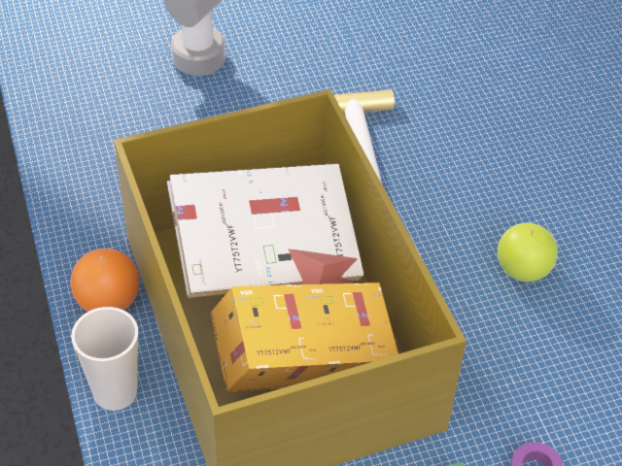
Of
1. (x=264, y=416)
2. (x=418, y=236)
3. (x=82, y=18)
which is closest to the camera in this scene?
(x=264, y=416)

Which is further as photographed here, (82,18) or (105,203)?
(82,18)

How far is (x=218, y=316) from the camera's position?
4.161 feet

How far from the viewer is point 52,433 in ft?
7.531

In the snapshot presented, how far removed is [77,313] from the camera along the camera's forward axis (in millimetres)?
1428

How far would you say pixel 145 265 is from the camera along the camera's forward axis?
1.388m

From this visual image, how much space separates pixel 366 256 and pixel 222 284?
213 millimetres

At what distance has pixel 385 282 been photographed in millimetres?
1396

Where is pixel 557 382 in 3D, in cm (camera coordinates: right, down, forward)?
(27.8, 16.8, 138.2)

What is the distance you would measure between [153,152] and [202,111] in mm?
260

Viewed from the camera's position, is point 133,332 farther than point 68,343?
No

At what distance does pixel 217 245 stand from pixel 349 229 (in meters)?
0.155

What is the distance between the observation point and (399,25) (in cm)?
177.1

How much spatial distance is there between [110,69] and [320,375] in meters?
0.637

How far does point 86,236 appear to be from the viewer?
1.503 meters

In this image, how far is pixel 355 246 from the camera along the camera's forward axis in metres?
1.370

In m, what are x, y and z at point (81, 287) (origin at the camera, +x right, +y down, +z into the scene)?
(-0.259, 0.062, 1.381)

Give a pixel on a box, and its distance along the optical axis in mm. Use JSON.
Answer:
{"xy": [298, 332], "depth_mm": 1245}
